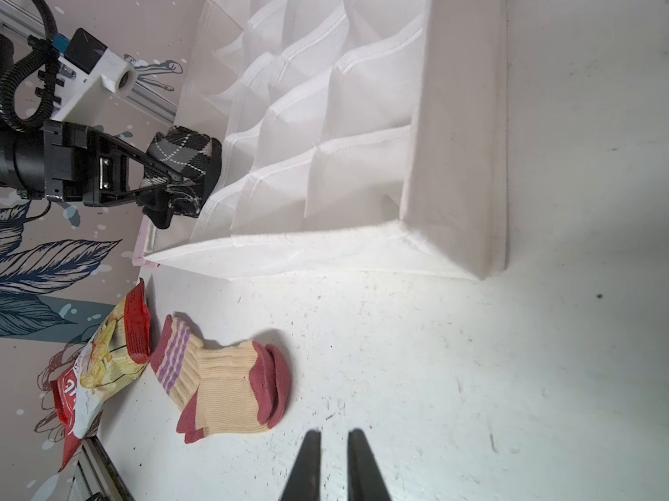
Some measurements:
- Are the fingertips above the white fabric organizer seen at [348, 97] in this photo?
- No.
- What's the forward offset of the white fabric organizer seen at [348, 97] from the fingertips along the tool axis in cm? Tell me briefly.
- 17.4 centimeters more.
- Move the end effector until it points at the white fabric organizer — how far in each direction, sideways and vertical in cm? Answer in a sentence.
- Move 1.4 centimeters right and 9.1 centimeters up.
